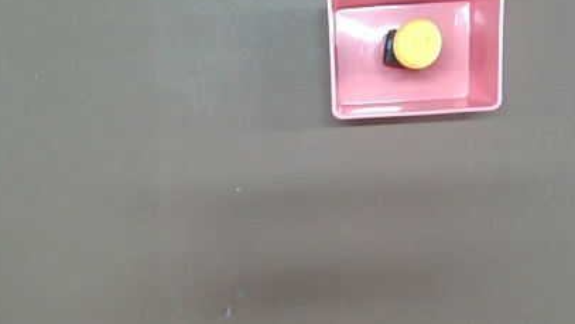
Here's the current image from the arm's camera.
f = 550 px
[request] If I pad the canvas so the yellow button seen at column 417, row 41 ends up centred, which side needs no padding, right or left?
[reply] left
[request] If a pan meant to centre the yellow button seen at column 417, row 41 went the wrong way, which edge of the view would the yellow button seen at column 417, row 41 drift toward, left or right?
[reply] right
